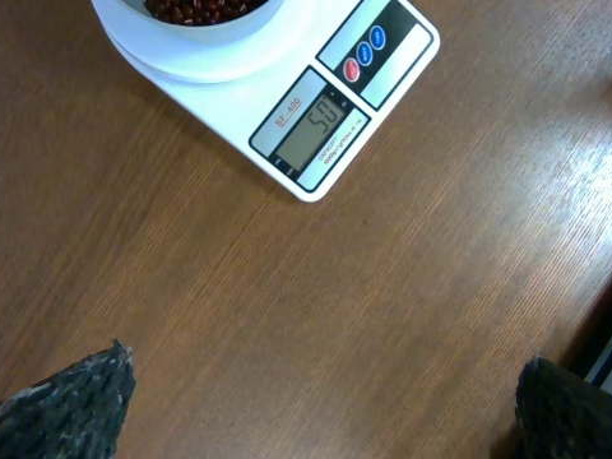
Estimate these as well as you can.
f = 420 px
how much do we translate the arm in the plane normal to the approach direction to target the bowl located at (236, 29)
Left by 2.1 inches, then up by 2.8 inches
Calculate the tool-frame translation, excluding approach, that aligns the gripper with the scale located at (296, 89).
Left by 0.9 inches, then up by 1.4 inches
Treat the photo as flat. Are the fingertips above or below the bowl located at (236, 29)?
Below
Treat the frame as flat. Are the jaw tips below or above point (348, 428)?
Above
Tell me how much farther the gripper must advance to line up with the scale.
8.7 inches
